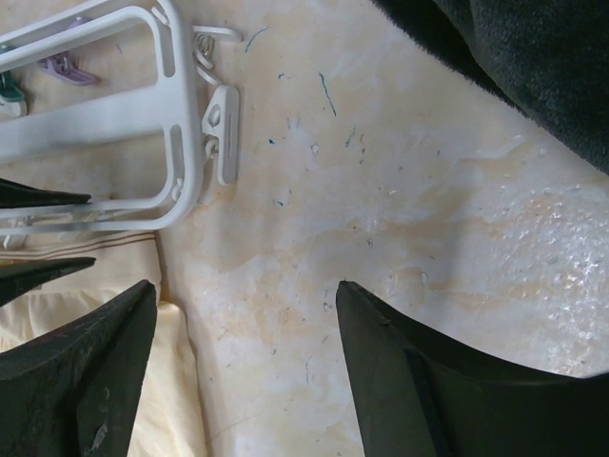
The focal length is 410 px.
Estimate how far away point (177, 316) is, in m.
0.258
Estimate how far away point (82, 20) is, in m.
0.249
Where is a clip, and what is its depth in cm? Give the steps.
Pixel: (221, 133)
Edge pixels: (218, 181), (221, 85)
Apparent size = √((221 - 218)² + (181 - 85)²) = 96 px
Real size ≈ 5.3 cm
Depth = focal length × real size / apparent size = 410 × 5.3 / 96 = 22.6 cm
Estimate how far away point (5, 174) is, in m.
0.339
